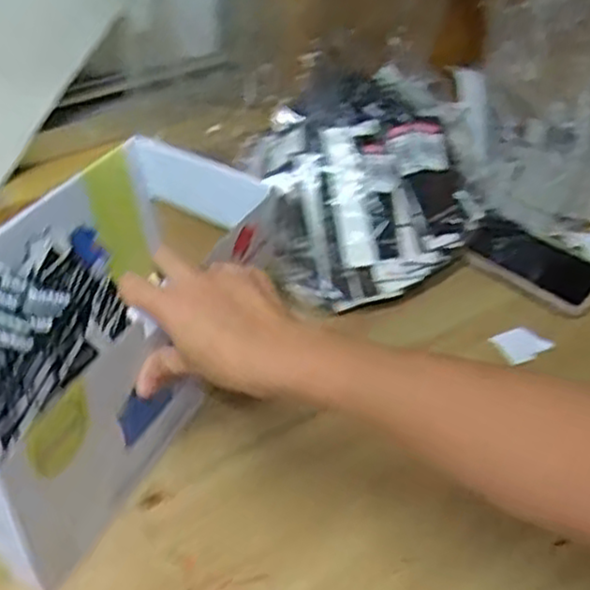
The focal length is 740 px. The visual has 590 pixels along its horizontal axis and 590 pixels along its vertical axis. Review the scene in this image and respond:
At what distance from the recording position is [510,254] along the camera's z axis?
0.711 metres

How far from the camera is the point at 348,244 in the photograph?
607 mm

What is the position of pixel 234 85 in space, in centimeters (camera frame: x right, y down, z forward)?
(-5.5, -19.0, 67.0)

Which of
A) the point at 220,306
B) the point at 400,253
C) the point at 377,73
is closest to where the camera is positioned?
the point at 220,306

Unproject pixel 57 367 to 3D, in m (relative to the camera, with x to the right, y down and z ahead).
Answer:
(-0.129, 0.039, 0.410)

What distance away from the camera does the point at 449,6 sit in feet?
2.280

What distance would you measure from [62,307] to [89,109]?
297 mm

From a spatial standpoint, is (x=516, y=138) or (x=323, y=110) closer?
(x=323, y=110)

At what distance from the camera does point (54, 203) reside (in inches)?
20.28

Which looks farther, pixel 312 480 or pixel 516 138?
pixel 516 138

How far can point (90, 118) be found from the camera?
0.670 meters

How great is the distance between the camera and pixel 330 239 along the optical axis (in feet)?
1.984

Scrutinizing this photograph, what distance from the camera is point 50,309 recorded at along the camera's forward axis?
42.6 centimetres

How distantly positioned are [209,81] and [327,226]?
0.594 feet

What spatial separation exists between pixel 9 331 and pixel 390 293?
1.025 ft

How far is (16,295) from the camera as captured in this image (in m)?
0.427

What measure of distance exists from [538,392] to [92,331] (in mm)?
256

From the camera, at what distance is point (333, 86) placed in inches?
26.03

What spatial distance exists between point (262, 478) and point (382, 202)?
10.13 inches

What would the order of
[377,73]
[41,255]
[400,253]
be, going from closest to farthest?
1. [41,255]
2. [400,253]
3. [377,73]

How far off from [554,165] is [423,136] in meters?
0.150

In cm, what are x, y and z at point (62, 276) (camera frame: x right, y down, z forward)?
(-14.8, -1.2, 48.0)

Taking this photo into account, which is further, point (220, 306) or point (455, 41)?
point (455, 41)
